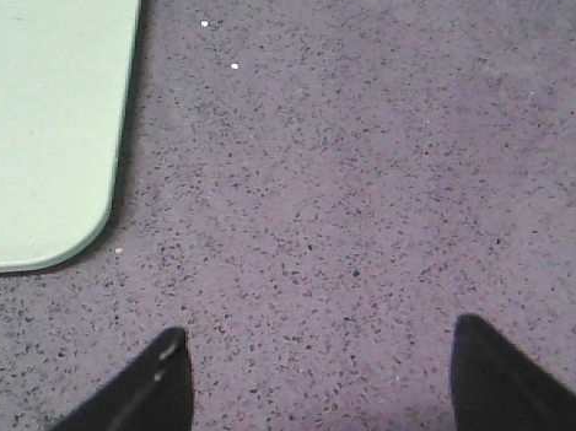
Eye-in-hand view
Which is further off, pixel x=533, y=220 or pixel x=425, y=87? Pixel x=425, y=87
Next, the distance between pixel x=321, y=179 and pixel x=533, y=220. Approx. 11.1 centimetres
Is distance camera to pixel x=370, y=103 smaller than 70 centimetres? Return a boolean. True
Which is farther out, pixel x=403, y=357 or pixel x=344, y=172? Pixel x=344, y=172
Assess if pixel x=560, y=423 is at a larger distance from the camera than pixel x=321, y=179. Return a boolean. False
